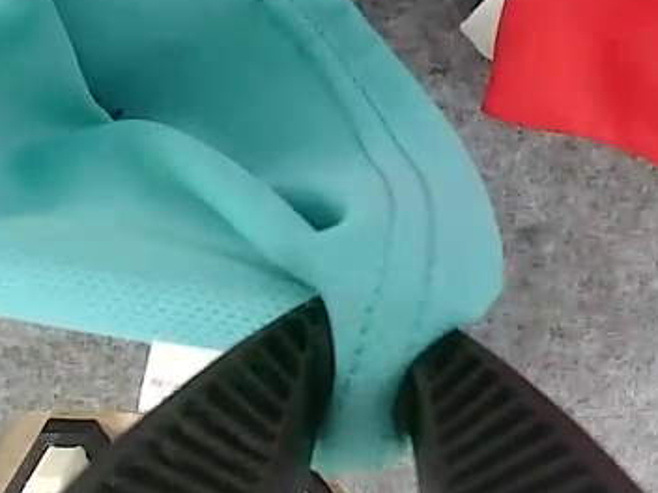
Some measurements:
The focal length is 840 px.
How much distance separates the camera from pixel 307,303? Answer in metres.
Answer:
0.137 metres
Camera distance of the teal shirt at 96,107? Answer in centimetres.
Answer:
18.0 centimetres
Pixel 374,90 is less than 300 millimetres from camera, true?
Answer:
yes
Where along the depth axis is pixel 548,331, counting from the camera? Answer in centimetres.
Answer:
22.8 centimetres
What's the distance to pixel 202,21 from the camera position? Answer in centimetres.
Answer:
17.1 centimetres
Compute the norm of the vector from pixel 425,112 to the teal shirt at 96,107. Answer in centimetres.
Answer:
7.1 centimetres
